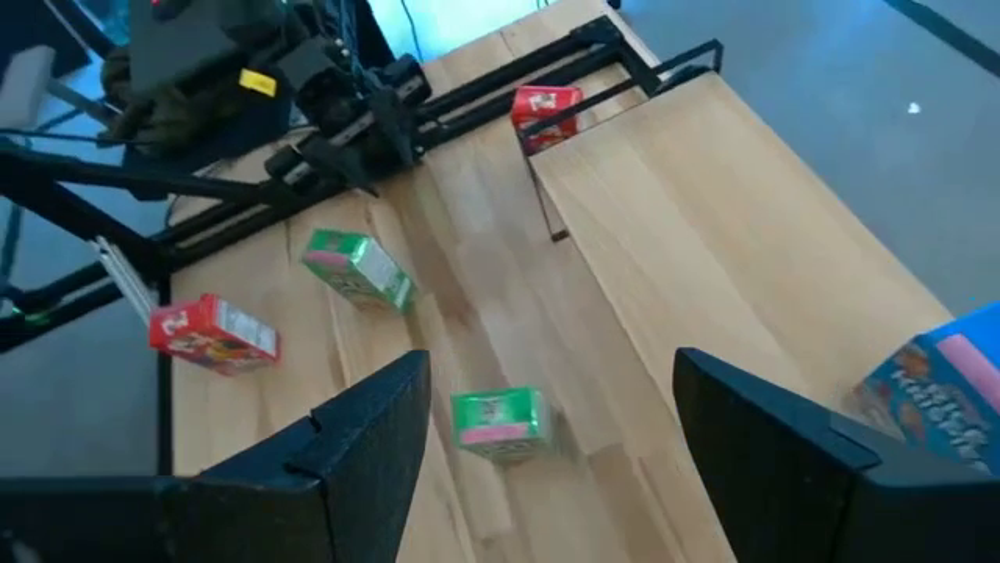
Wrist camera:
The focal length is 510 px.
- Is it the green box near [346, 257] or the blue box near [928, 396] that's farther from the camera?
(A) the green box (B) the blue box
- (A)
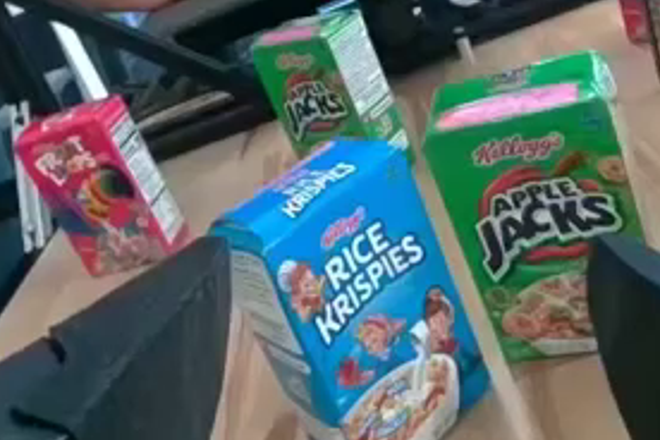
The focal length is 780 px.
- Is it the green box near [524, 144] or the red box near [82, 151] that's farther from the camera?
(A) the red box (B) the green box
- (A)
